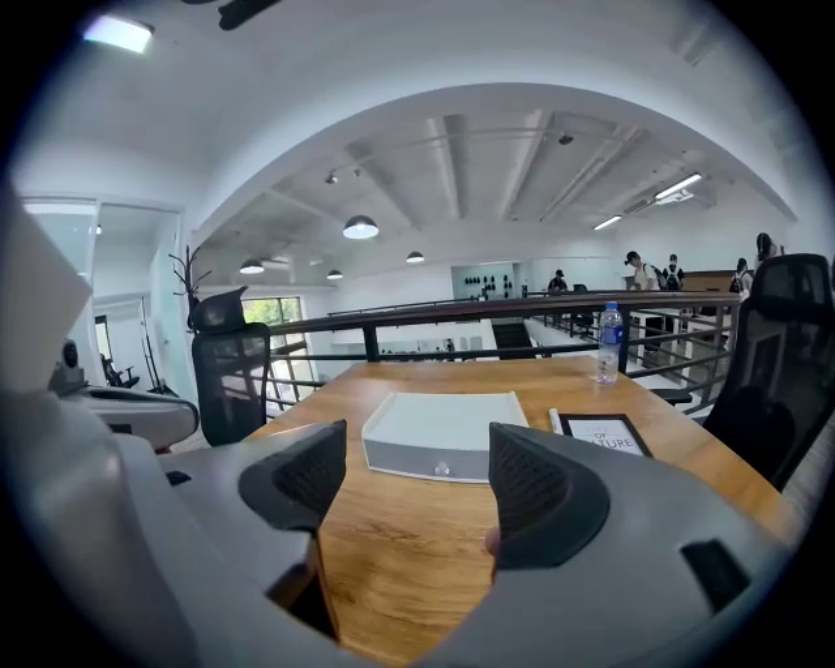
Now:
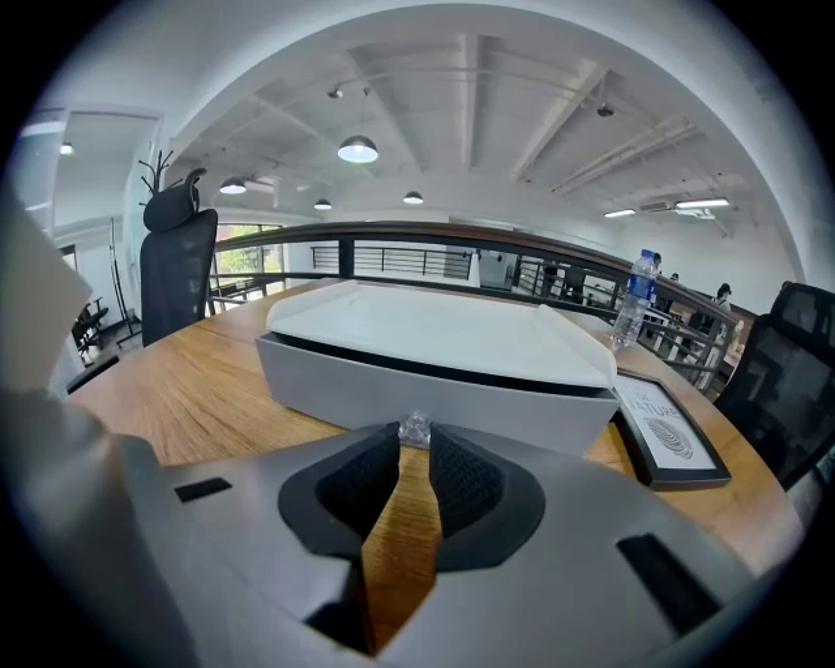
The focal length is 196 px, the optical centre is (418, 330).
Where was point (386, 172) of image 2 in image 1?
[387, 238]
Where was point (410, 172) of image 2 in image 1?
[408, 234]
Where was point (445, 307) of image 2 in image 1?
[451, 409]
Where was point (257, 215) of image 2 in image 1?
[276, 290]
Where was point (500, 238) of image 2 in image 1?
[493, 307]
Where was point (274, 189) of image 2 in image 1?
[289, 267]
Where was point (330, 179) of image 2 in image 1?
[338, 251]
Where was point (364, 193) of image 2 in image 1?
[370, 259]
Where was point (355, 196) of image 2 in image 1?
[363, 263]
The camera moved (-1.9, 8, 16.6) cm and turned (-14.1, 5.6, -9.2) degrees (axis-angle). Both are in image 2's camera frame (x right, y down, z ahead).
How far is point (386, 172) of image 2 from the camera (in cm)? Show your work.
Same point in image 1: (387, 238)
Lens distortion: too large to triangulate
Depth ≈ 465.4 cm
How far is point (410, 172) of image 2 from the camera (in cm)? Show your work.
Same point in image 1: (408, 234)
Lens distortion: too large to triangulate
Depth ≈ 458.5 cm
